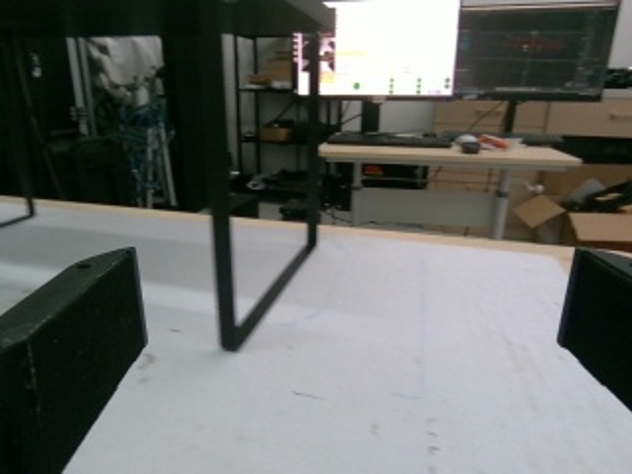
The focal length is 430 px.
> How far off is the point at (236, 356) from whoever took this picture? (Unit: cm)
25.8cm
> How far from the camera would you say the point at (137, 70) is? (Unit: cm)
261.5cm
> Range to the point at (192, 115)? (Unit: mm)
2449mm
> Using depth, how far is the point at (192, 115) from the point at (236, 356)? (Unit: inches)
95.0in
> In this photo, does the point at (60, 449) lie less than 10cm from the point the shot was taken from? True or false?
True
